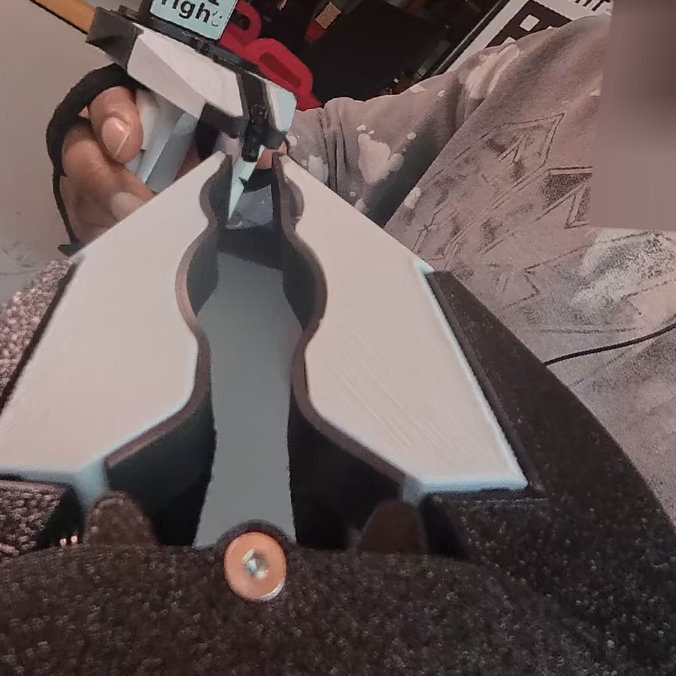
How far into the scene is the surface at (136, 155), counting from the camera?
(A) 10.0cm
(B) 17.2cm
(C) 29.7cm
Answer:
B
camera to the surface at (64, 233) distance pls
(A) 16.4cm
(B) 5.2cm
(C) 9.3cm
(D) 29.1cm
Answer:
D
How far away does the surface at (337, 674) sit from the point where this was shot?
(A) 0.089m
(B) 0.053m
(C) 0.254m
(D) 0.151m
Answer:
B
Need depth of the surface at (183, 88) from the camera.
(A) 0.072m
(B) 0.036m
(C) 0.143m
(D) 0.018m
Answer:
C
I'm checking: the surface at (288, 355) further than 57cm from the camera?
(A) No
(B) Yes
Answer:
A
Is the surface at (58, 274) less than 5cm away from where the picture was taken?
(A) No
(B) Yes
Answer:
A
